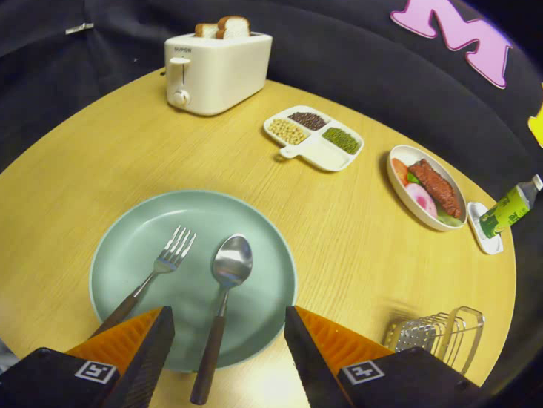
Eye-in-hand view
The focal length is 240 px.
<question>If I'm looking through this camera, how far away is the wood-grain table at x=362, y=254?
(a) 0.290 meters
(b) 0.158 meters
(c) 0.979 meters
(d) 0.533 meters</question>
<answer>a</answer>
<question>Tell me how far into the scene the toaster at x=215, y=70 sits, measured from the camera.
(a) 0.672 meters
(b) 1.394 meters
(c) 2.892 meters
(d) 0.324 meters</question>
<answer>d</answer>
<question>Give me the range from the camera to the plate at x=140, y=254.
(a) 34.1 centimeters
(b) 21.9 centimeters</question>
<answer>b</answer>
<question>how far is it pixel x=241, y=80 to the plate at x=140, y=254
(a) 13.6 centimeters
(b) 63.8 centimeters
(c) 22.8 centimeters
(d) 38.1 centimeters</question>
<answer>d</answer>
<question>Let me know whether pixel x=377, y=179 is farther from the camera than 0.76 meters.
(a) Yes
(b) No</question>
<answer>b</answer>
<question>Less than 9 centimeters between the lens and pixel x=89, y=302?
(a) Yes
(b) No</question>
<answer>b</answer>
